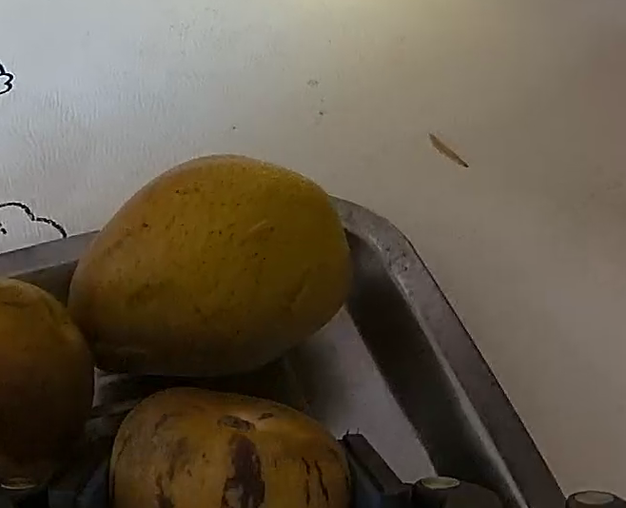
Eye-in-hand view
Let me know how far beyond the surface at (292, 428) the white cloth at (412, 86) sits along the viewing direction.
~16.6 centimetres
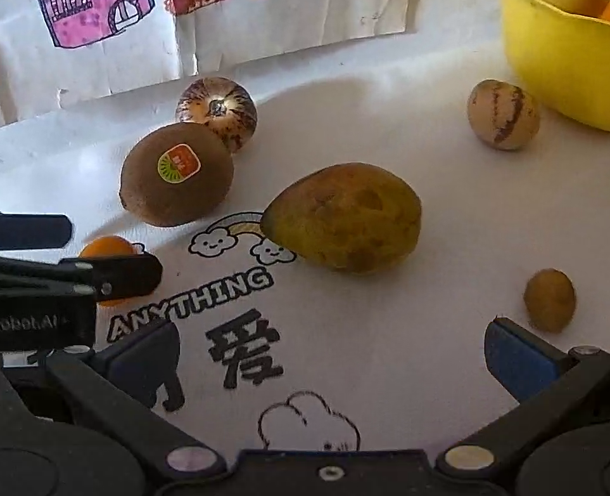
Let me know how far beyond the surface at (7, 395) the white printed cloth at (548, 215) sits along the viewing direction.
~18.5 centimetres
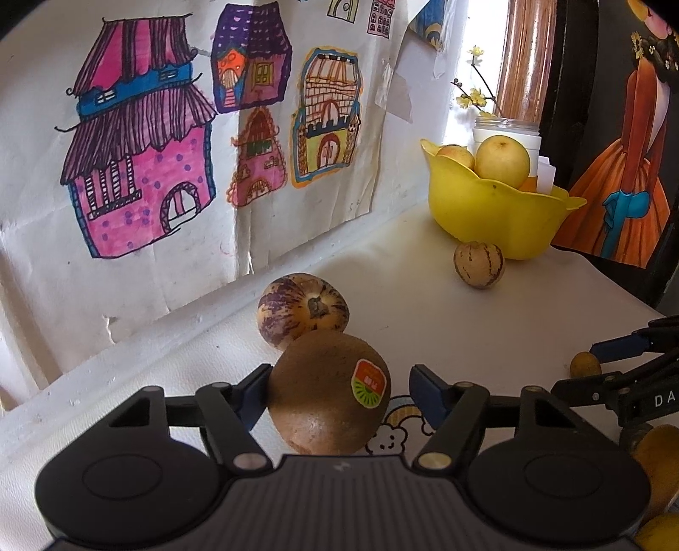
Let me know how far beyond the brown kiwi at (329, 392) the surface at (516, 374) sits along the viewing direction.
~7.9 centimetres
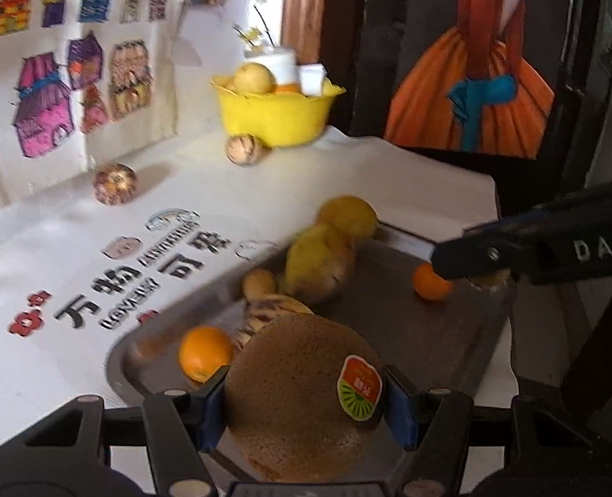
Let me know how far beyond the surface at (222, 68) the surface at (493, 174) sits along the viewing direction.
~50.1 centimetres
